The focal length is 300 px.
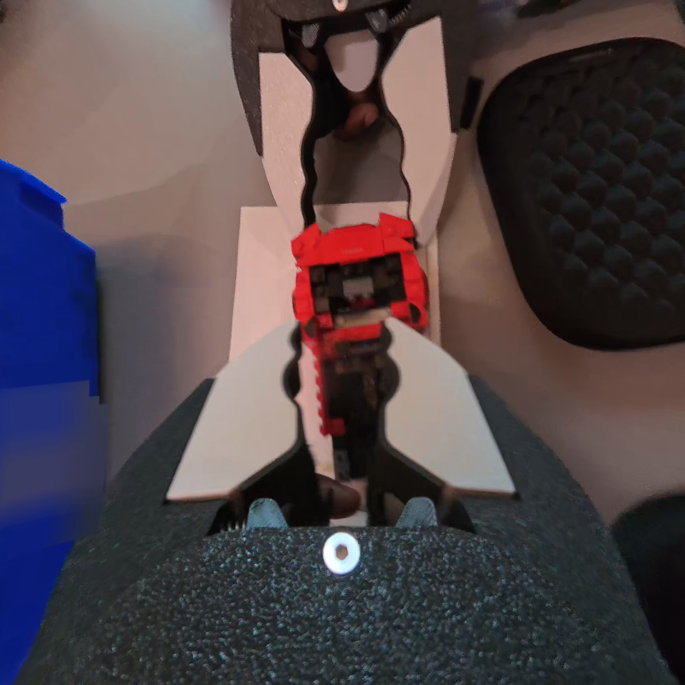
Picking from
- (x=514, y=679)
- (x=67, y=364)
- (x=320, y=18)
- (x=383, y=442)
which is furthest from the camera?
(x=67, y=364)

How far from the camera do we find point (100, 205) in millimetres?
222

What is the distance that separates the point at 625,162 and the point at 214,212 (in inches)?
9.75

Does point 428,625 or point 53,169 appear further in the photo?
point 53,169

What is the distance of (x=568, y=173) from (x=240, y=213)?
199mm

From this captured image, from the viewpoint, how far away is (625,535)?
14.5cm

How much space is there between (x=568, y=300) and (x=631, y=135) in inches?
3.97

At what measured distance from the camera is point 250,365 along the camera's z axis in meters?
0.099

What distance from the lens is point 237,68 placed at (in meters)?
0.142

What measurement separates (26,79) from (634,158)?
45.0 centimetres

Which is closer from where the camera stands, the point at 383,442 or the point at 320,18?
the point at 383,442

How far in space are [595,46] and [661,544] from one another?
0.270 meters

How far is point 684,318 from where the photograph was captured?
150 millimetres

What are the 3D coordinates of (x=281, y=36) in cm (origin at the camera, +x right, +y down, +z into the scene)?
(-2.7, -13.5, 13.3)

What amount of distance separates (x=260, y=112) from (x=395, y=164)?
0.307 feet

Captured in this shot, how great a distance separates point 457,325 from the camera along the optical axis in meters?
0.178

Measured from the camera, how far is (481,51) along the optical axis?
21.1cm

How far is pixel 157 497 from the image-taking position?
0.204 ft

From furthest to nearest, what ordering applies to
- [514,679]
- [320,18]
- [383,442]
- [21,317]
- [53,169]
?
1. [53,169]
2. [21,317]
3. [320,18]
4. [383,442]
5. [514,679]

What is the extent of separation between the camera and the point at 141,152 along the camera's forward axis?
0.744 ft

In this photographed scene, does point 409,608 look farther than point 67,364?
No

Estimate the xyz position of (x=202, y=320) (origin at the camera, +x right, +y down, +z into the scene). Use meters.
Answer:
(-0.091, -0.015, 0.196)

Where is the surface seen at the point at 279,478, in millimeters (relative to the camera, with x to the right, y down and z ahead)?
(-15, 31, 69)
